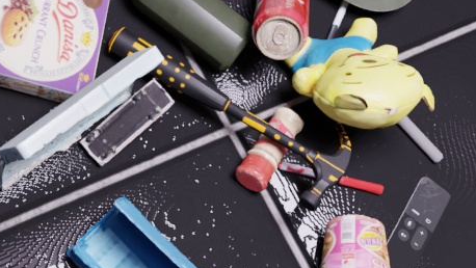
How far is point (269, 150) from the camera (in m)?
1.130
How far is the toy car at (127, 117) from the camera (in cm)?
110.1
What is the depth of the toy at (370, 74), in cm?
116.0
